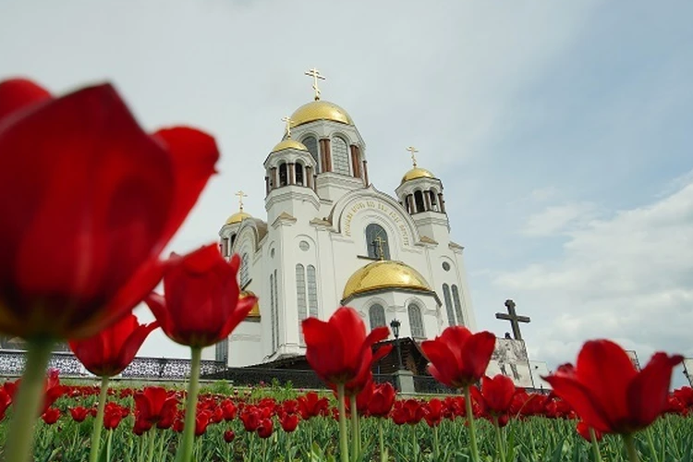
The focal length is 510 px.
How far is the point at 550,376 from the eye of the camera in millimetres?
1170

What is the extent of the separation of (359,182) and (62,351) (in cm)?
1893

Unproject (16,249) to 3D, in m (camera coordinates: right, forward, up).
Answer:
(-0.31, 0.47, -0.02)

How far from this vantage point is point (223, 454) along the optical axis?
146 inches

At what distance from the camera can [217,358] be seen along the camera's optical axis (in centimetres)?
3085

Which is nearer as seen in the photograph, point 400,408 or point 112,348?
point 112,348

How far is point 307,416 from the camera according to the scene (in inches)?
135

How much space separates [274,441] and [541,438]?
258cm

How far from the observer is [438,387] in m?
17.9

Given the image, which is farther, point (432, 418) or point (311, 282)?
point (311, 282)

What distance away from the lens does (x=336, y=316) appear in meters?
1.57

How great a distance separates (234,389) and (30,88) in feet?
39.9

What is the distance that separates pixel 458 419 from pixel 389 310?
17.2 m

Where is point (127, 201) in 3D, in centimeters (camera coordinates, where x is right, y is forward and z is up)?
(-21, 49, 3)

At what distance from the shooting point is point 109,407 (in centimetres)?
308

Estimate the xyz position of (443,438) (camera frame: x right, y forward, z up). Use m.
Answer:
(0.97, 5.25, -2.09)

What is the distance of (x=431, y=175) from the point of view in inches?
1305

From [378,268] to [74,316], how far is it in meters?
24.5

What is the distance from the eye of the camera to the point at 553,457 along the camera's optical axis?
3211 millimetres

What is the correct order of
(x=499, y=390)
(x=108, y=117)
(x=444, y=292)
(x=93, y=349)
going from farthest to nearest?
(x=444, y=292), (x=499, y=390), (x=93, y=349), (x=108, y=117)

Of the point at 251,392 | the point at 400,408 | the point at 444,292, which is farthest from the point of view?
the point at 444,292

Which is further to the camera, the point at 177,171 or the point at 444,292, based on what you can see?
the point at 444,292

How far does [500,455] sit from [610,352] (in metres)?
1.27
